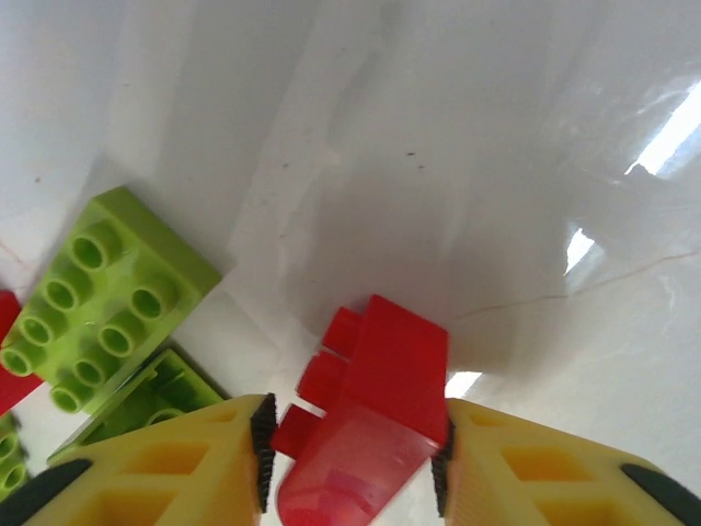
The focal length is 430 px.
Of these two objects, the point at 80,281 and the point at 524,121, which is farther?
the point at 80,281

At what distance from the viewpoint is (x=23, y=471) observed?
155mm

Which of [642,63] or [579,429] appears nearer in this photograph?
[642,63]

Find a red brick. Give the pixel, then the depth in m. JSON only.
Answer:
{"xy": [367, 411], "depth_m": 0.073}

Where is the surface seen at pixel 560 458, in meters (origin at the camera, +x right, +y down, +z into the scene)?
(0.034, 0.031, 0.068)

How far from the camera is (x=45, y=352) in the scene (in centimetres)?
11.4

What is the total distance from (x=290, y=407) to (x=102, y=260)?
0.053 metres

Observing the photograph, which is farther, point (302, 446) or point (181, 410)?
point (181, 410)

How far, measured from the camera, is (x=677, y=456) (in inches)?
3.81

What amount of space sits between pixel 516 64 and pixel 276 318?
2.88 inches

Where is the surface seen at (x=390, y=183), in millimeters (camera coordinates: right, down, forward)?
(8, -16, 84)

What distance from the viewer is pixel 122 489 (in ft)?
0.190

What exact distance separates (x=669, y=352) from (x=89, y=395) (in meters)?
0.140

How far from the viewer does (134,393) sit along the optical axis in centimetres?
10.9

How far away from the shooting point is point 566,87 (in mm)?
71

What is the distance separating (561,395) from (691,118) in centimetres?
6.0

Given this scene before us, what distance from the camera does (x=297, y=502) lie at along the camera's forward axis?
89 mm

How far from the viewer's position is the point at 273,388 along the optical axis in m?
0.115
